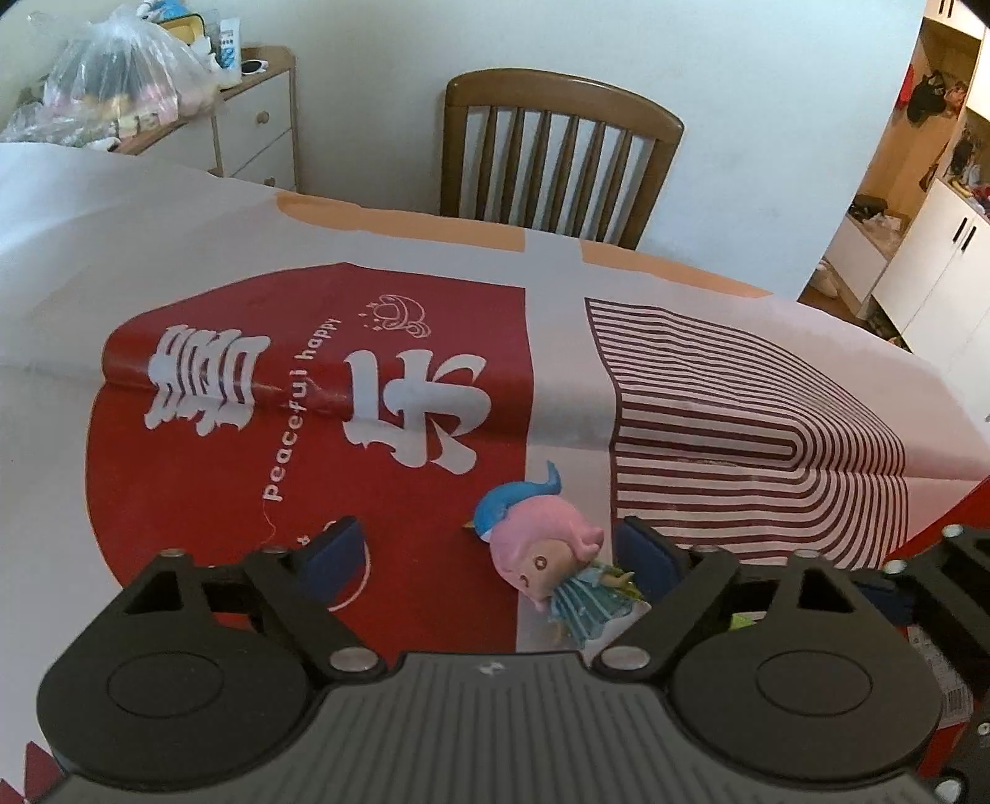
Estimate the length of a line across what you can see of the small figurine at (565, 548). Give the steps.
True size ≈ 3.3 cm
Edges: (514, 587), (594, 527)
Size in the image = sqrt((594 - 514)^2 + (587 - 527)^2) = 100 px
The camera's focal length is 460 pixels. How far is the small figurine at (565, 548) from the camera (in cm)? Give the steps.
Depth = focal length * true size / size in the image = 460 * 3.3 / 100 = 15.2 cm
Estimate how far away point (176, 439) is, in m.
0.17
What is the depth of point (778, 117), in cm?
69.3
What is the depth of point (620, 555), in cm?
14.0
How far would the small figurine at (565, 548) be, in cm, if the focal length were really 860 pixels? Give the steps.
Depth = focal length * true size / size in the image = 860 * 3.3 / 100 = 28.4 cm
